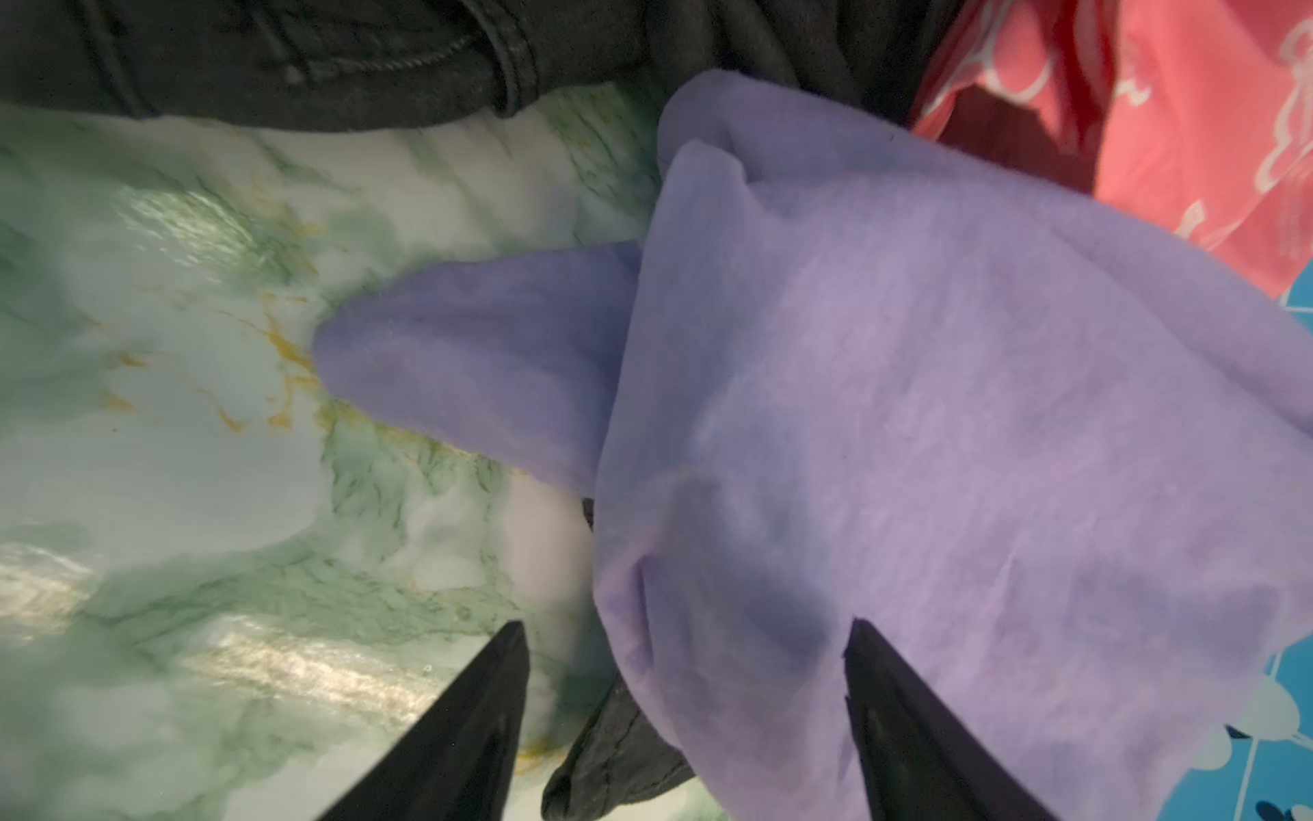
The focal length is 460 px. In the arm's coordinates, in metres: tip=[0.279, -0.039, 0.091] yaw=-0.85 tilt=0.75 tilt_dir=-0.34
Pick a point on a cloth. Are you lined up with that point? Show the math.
Cloth: at (959, 423)
Spot straight below the gripper: (634, 609)
Offset right in the picture ≈ 0.054 m
Offset up in the picture ≈ 0.042 m
Picture right, in the arm's axes = (cos(yaw), sin(yaw)) = (cos(-0.85), sin(-0.85)) = (0.660, -0.751)
Picture up, in the arm's axes = (-sin(yaw), cos(yaw)) = (0.751, 0.660)
Move = offset right · picture right + offset up · picture up = 0.054 · (0.660, -0.751) + 0.042 · (0.751, 0.660) = (0.067, -0.013) m
Target = tip + move = (0.279, -0.039) + (0.067, -0.013) = (0.346, -0.052) m
Distance to move = √(0.067² + (-0.013)²) = 0.068 m
Lined up (within 0.02 m)? 0.068 ≥ 0.02, so no
